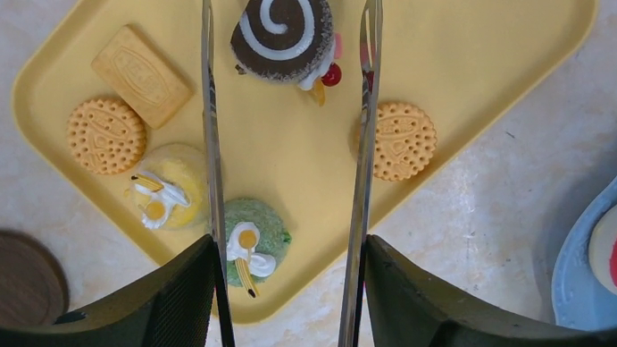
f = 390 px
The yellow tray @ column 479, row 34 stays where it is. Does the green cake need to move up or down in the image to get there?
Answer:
Up.
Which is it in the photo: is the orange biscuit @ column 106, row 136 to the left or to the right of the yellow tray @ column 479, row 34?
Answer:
Left.
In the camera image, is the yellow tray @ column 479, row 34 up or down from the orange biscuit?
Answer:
Up.
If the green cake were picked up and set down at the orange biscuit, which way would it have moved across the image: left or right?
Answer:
Left.
